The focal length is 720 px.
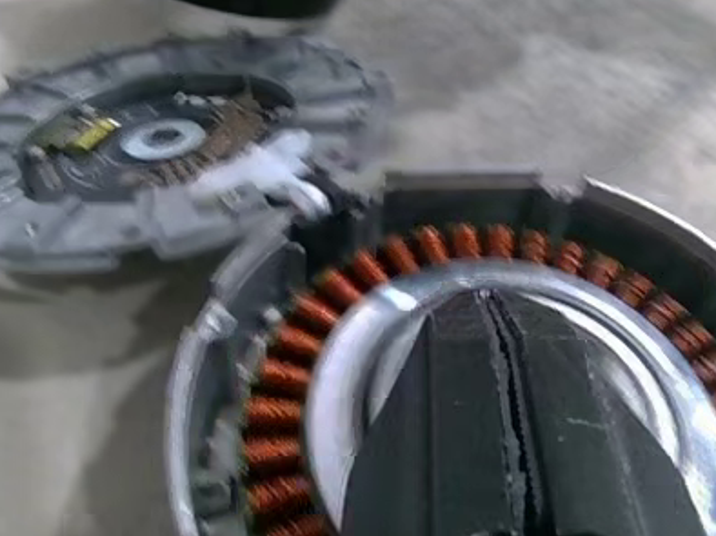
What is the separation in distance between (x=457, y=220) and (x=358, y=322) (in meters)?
0.032

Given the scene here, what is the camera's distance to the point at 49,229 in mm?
136

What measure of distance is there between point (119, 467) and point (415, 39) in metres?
0.148

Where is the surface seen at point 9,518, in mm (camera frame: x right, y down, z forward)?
(-55, 40, 118)

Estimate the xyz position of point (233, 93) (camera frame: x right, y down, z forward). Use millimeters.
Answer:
(-29, -41, 169)

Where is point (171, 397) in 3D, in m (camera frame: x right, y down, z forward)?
(-0.027, 0.018, 0.106)

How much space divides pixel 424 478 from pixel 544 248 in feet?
0.241

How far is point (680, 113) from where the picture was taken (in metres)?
0.202

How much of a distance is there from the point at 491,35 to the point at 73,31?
0.402 feet

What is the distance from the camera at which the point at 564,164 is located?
0.608 feet

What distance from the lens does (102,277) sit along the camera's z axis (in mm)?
148

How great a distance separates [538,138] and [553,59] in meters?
0.039

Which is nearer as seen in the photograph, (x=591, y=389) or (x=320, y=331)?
(x=591, y=389)

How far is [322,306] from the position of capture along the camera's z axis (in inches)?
4.53

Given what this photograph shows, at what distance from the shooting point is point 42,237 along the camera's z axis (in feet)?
0.443

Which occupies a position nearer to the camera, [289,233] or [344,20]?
[289,233]

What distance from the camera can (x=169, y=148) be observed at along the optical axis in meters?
0.152

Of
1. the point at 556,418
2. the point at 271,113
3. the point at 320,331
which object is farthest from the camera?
the point at 271,113

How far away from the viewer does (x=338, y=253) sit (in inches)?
4.95

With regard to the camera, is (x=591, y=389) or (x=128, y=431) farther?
(x=128, y=431)

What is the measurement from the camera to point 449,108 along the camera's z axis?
0.195 meters

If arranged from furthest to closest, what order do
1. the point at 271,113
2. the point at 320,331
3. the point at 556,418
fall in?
the point at 271,113 > the point at 320,331 > the point at 556,418

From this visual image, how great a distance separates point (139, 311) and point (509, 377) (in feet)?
0.301
